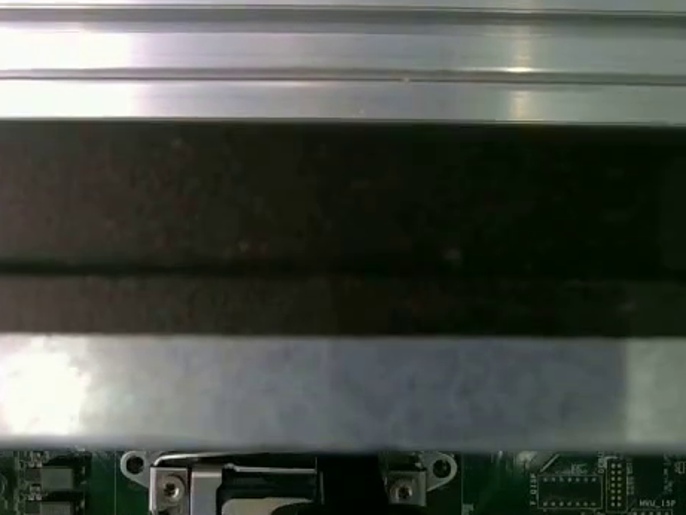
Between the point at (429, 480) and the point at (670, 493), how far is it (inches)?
The vector from the point at (670, 493) to the point at (429, 480) has a length of 3.0 in.
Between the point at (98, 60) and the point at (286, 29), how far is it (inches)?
The vector from the point at (286, 29) to the point at (98, 60) has a length of 2.7 in.
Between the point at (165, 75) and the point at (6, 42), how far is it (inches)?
The vector from the point at (6, 42) to the point at (165, 75) has a length of 2.3 in.
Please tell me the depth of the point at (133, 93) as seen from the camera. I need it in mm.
The point at (133, 93) is at a depth of 207 mm.
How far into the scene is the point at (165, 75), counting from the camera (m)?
The range from the camera to the point at (165, 75) is 0.207 m.
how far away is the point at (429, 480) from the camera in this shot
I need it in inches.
The point at (429, 480) lies at roughly 7.2 in from the camera.
